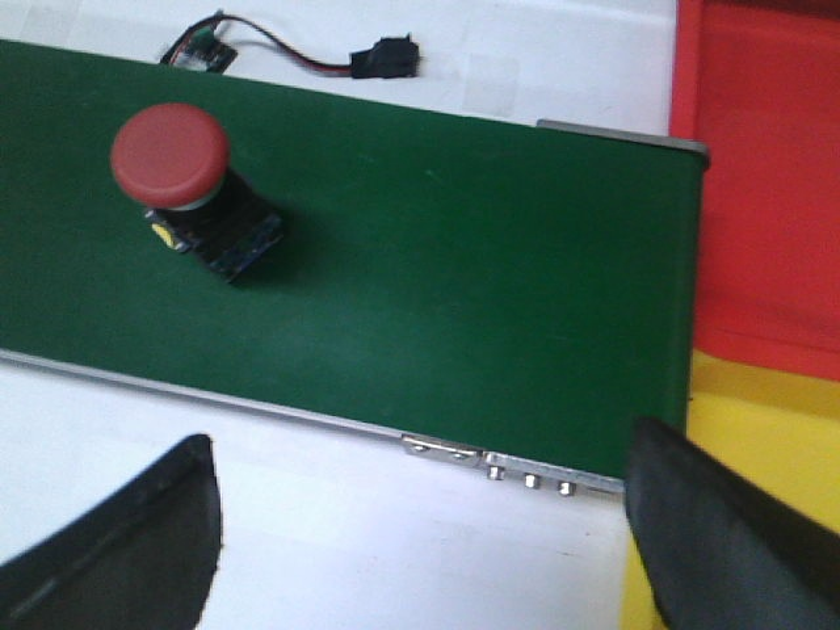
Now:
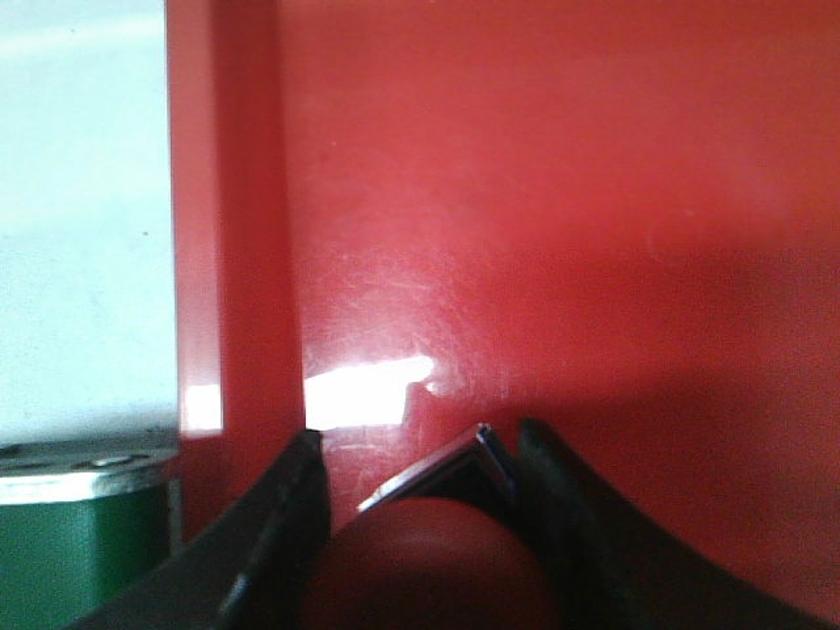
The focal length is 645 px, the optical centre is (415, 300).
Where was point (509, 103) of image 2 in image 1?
[824, 107]
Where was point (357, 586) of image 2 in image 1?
moved
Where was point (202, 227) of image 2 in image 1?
[693, 102]
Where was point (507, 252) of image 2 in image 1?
[815, 172]
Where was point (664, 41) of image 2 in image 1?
out of view
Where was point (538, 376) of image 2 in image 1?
[824, 232]
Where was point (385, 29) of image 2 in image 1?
[764, 58]
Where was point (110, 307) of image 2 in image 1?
hidden
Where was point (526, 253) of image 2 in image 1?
[825, 175]
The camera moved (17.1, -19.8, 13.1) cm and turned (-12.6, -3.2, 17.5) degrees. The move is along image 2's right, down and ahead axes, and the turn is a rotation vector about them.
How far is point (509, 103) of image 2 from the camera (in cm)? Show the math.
Same point in image 1: (824, 107)
Lens distortion: small
With the camera's turn undone = (824, 107) rotated by (12.6, 3.2, -17.5) degrees = (817, -217)
Disparity in y = -217 − 103 = -320 px
Pixels from centre = -217 − 300 = -517 px
Depth = (focal length × move down − pixels from centre × move ahead) ÷ disparity = (645 × (-19.8) − (-517) × 13.1) ÷ (-320) = (-12771 − (-6772.7)) ÷ (-320) = -5998.3 ÷ (-320) = 18.7 cm
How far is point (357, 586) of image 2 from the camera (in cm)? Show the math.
Same point in image 1: it moved, so can't triangulate
Estimated depth ≈ 8.8 cm
